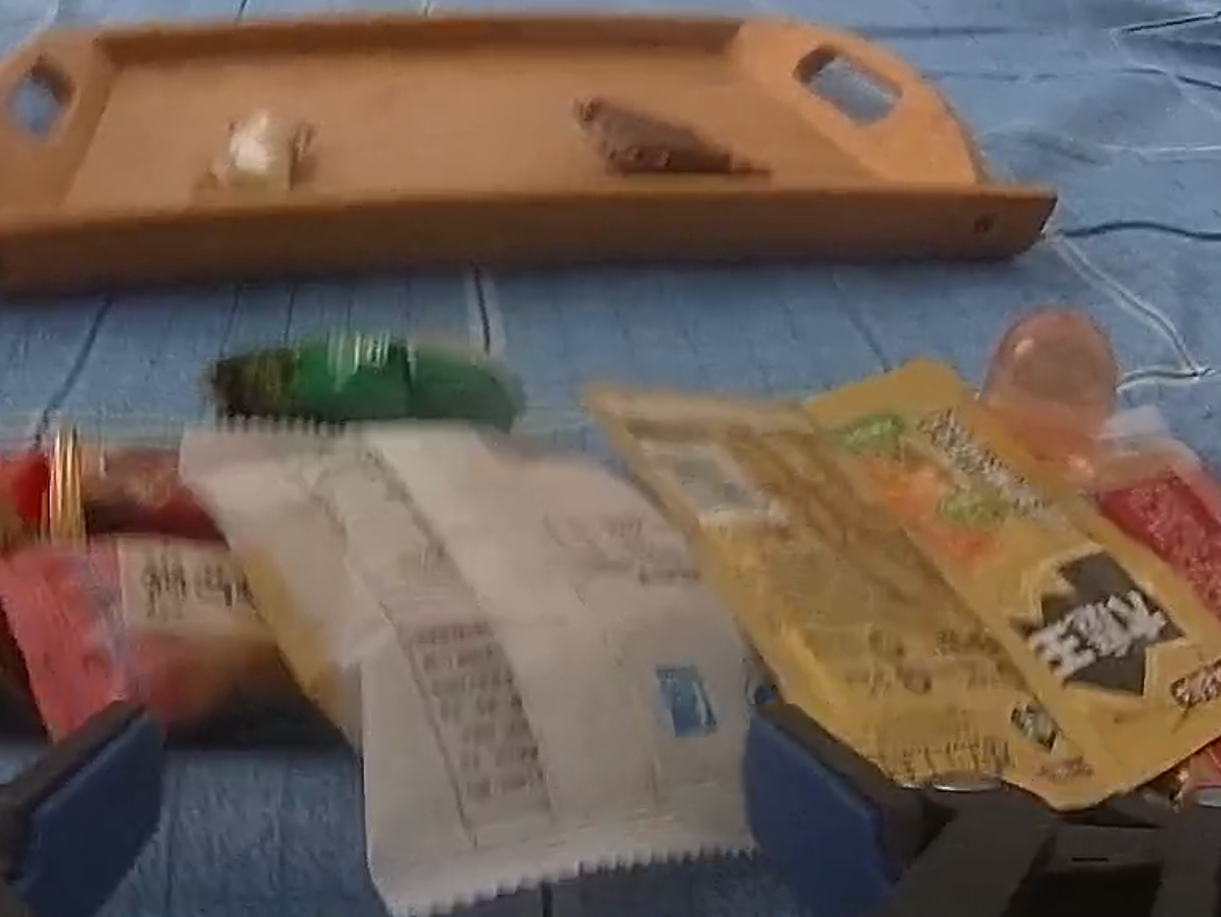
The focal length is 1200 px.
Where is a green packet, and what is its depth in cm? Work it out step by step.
Pixel: (374, 377)
Opposite edges: (209, 374), (518, 384)
Size in the image = sqrt((518 - 209)^2 + (384 - 374)^2) = 309 px
Physical size: about 6.7 cm
Depth = focal length * physical size / size in the image = 1200 * 6.7 / 309 = 26.0 cm
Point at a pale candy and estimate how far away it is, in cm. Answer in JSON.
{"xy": [261, 153], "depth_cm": 39.0}
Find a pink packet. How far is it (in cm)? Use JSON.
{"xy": [133, 626], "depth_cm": 18.7}
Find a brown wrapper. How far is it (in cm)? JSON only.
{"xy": [662, 145], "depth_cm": 39.4}
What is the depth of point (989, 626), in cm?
21.3
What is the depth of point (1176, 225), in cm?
41.9
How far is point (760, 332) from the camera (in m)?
0.332
